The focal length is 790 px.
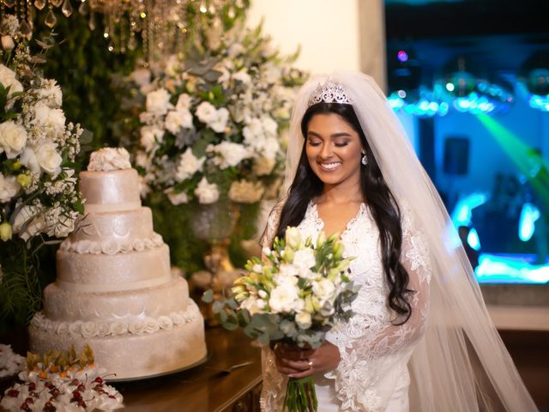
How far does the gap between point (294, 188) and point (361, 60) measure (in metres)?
2.19

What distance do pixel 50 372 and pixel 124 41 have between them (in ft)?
9.40

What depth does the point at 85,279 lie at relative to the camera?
3453 mm

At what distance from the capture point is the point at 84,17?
5.02 meters

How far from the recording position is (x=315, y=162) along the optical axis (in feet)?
9.61

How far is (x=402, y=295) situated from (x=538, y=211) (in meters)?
2.60

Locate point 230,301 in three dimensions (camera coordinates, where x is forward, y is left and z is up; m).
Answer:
(2.52, 0.14, -0.31)

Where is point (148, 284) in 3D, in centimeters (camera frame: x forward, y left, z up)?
(354, 56, -35)

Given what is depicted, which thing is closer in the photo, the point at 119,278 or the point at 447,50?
the point at 119,278

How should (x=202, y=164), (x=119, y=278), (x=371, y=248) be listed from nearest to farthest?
(x=371, y=248) < (x=119, y=278) < (x=202, y=164)

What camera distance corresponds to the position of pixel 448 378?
3.12 meters

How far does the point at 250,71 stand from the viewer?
4594mm

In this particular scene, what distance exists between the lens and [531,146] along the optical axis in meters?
5.07

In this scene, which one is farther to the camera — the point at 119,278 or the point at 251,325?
the point at 119,278

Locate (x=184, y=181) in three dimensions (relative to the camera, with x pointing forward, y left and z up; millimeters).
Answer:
(4410, 506, 137)

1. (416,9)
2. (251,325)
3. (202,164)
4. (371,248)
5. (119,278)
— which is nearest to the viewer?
(251,325)

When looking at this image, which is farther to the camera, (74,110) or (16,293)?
(74,110)

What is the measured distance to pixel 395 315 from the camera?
2900 mm

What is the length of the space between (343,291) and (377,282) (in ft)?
1.40

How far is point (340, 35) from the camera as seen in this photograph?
16.9ft

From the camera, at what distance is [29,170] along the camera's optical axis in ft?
8.53

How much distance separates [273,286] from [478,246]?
3050mm

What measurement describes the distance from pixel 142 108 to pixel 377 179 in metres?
2.01
